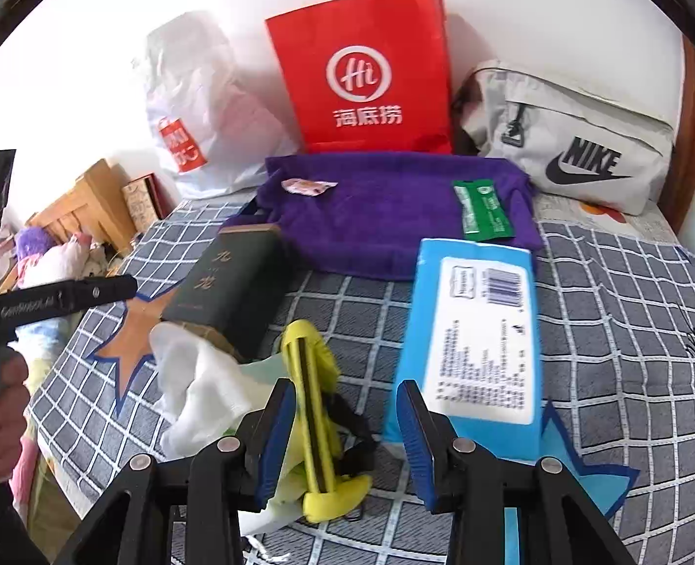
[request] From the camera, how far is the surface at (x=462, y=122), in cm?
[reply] Measured from the camera, the surface at (x=462, y=122) is 37.0 cm away.
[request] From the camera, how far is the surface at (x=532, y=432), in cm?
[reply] Measured from the camera, the surface at (x=532, y=432) is 12.2 cm away.
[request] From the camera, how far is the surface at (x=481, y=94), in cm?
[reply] Measured from the camera, the surface at (x=481, y=94) is 33.0 cm away.
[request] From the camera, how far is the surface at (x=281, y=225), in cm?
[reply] Measured from the camera, the surface at (x=281, y=225) is 37.1 cm away.
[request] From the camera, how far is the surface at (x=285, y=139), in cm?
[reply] Measured from the camera, the surface at (x=285, y=139) is 45.0 cm away.
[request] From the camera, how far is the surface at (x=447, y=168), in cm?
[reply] Measured from the camera, the surface at (x=447, y=168) is 37.8 cm away.
